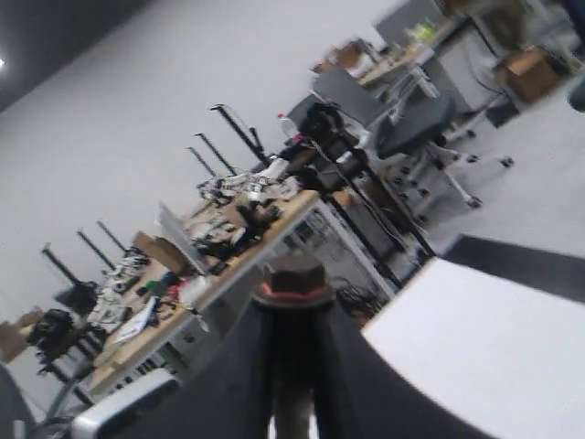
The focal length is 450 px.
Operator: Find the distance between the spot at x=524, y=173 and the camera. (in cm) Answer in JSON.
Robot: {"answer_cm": 243.8}
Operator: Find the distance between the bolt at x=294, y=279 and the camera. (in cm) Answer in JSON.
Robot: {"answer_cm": 10.8}
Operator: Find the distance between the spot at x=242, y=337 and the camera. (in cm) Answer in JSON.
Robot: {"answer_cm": 9.0}
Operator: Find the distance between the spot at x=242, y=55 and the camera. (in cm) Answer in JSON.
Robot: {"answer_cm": 397.2}
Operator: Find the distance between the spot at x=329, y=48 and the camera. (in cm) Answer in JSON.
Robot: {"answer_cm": 409.4}
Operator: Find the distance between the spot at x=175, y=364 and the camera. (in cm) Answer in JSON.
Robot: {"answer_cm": 316.7}
